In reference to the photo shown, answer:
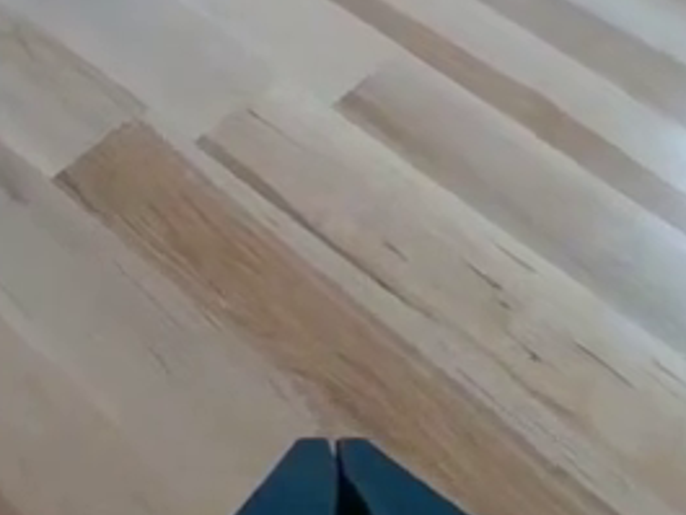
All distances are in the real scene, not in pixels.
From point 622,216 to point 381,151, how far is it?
0.084 metres

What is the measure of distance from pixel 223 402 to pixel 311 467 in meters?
0.143

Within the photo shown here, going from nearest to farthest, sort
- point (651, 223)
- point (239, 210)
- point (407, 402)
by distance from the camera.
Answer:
1. point (407, 402)
2. point (239, 210)
3. point (651, 223)

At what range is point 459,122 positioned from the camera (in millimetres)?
307

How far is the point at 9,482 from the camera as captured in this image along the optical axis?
0.208 m

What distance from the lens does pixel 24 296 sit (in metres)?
0.239

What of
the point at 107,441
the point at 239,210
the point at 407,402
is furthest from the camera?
the point at 239,210

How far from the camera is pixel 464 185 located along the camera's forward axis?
0.291 metres

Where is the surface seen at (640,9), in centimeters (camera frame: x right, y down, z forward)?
(11.8, -9.9, 35.9)

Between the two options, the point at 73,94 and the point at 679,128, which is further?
the point at 679,128

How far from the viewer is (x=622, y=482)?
241 millimetres

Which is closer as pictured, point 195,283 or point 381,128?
point 195,283

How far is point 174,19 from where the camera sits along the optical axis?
0.312 metres

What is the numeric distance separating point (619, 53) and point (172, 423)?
0.748ft

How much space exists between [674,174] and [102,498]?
0.736 feet

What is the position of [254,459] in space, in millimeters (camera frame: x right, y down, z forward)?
(-24, 55, 224)

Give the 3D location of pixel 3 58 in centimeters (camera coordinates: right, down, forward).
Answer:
(-11.8, -6.9, 28.8)

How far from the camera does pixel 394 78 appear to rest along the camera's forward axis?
0.314 metres

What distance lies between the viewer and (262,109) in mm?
294

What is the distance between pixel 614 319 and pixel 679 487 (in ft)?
0.180

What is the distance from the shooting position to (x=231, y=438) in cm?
22.6

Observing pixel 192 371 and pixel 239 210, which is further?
pixel 239 210

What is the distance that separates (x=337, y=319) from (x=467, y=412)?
0.153 ft
